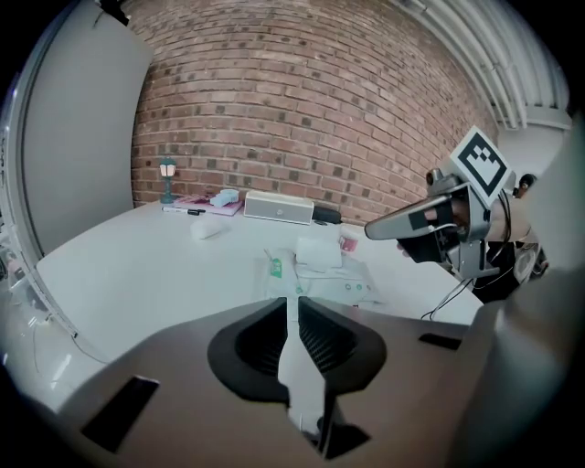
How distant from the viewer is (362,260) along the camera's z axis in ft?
1.115

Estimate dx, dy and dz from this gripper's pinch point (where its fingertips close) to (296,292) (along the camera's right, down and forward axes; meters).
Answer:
(-0.002, 0.021, 0.050)

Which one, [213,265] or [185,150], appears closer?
[213,265]

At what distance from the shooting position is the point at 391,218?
13.7 centimetres

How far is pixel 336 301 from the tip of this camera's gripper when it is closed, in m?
0.073

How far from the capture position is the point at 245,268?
236 mm

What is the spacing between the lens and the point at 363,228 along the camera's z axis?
673 millimetres

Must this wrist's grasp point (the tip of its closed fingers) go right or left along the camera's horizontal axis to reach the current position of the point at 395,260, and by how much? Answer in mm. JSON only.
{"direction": "right", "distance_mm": 325}

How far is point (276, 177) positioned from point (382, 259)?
19.74 inches

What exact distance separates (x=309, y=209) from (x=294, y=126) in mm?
355

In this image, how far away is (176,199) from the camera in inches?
16.58

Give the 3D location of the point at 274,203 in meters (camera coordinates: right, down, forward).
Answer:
(-0.057, -0.098, 0.464)

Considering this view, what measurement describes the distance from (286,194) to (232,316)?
1.867 feet

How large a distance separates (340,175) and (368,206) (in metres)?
0.230

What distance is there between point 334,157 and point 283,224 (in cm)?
37.9

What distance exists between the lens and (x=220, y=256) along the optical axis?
9.81 inches

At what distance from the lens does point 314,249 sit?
25.3 cm

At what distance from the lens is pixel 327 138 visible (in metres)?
0.516

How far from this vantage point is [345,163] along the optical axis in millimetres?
566

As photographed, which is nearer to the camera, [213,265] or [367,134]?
[213,265]

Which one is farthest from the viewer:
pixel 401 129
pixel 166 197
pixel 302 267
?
pixel 401 129

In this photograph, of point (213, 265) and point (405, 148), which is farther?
point (405, 148)

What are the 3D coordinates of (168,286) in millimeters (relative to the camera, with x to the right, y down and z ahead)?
(-179, 80, 154)

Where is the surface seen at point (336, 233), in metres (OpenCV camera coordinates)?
(0.168, 0.006, 0.496)

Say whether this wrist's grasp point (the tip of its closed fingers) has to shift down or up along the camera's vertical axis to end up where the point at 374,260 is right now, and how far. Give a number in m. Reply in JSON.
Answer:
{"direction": "down", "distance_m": 0.030}

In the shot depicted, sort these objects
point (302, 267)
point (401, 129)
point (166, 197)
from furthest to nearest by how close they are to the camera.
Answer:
point (401, 129) → point (166, 197) → point (302, 267)

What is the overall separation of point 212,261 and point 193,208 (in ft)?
0.958
